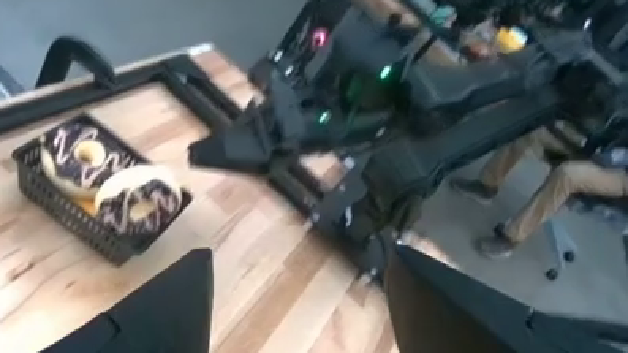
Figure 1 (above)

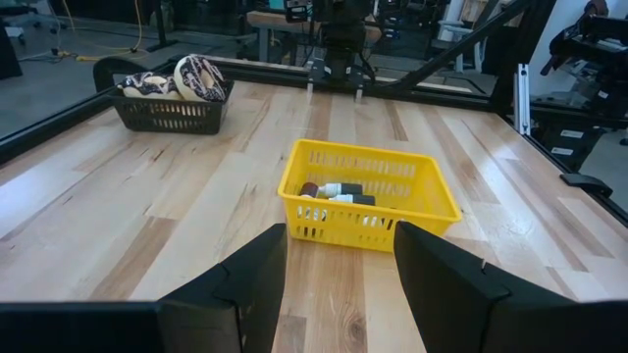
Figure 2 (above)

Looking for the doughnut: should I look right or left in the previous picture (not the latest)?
Left.
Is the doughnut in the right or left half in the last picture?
Left.
